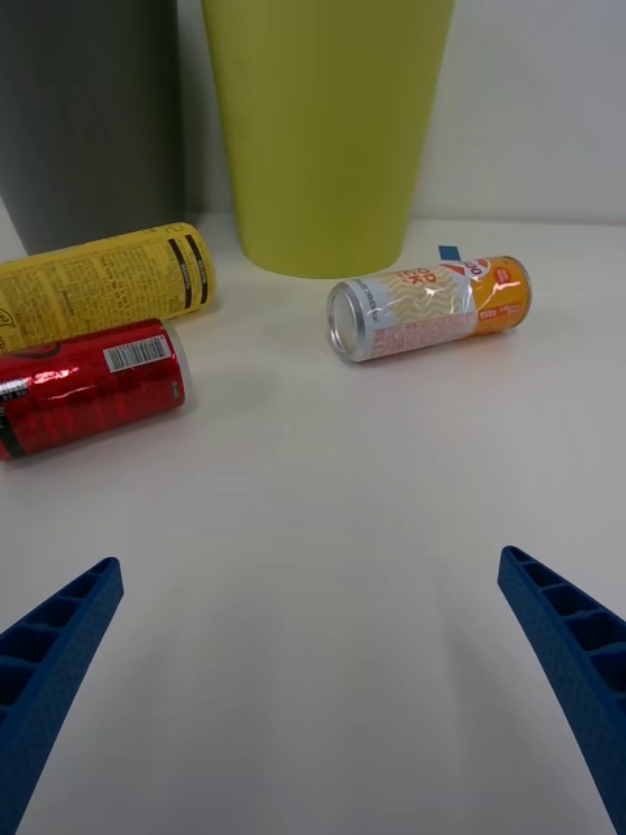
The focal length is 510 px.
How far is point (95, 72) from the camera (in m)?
0.36
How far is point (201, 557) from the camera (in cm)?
22.2
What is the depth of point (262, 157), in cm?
39.4
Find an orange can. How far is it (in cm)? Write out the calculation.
Location: (428, 307)
Edge pixels: (328, 325), (531, 288)
Apparent span = √((531 - 328)² + (325 - 288)²) = 206 px
Actual span ≈ 14.0 cm
Depth = focal length · actual span / apparent span = 510 · 14.0 / 206 = 34.7 cm
